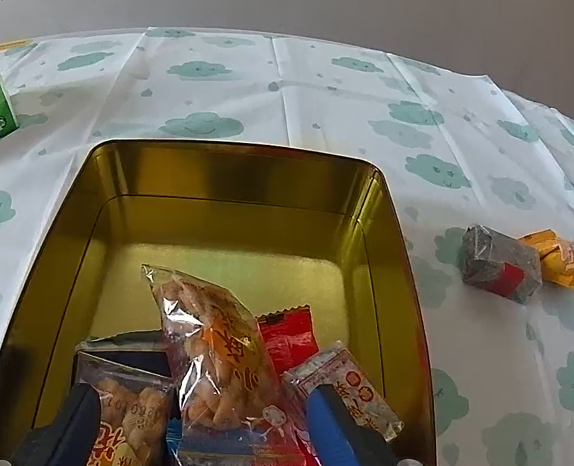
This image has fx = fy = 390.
[request] So how far away from us is the spot at (290, 52) in this picture?
A. 274 millimetres
B. 470 millimetres
[reply] B.
[request] So how far away from us is the spot at (399, 112) in this picture?
A. 2642 millimetres
B. 752 millimetres
C. 1409 millimetres
D. 401 millimetres
[reply] D.
[request] So how far away from us is the spot at (175, 200) in this picture?
A. 255 millimetres
B. 151 millimetres
[reply] A.
